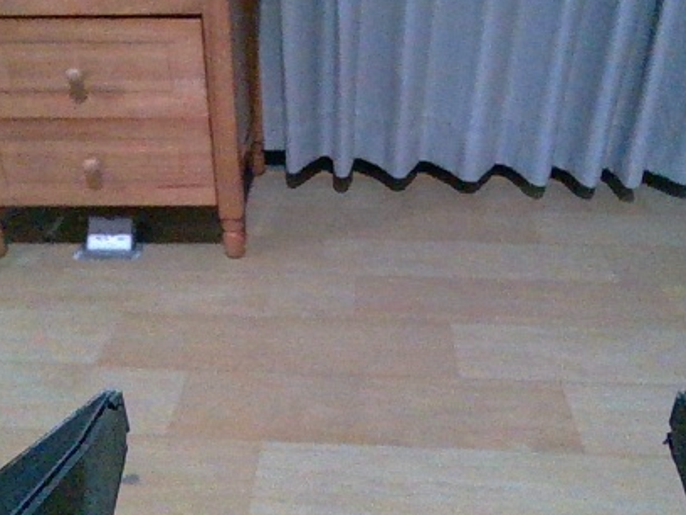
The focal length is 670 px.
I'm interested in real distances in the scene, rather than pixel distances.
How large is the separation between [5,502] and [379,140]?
4.244 ft

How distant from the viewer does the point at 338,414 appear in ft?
2.838

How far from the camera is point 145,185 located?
1072 millimetres

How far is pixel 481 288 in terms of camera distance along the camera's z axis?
1122 mm

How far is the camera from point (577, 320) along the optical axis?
3.436 ft

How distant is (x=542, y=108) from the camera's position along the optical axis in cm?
127.3

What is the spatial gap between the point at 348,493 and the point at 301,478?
0.058 metres

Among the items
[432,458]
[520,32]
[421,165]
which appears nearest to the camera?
[432,458]

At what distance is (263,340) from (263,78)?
1.817 feet

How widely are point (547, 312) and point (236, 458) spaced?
21.56 inches

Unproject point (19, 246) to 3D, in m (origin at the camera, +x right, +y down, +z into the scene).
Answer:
(-0.589, -0.020, 1.211)

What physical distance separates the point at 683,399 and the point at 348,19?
1.177 meters

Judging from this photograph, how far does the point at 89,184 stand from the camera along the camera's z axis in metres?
1.073

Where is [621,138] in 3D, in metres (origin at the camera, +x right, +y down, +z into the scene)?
(0.546, -0.233, 1.315)

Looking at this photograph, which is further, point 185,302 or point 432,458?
point 185,302

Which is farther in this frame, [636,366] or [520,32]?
[520,32]

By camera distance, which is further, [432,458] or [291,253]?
[291,253]

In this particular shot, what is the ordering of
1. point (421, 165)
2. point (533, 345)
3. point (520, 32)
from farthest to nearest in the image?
point (421, 165) > point (520, 32) > point (533, 345)

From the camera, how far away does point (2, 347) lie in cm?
97.0

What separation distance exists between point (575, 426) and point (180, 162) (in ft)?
2.263

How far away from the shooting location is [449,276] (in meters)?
1.150

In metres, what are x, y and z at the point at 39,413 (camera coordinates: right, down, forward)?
(-0.392, 0.201, 0.856)

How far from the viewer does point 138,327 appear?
3.332 ft
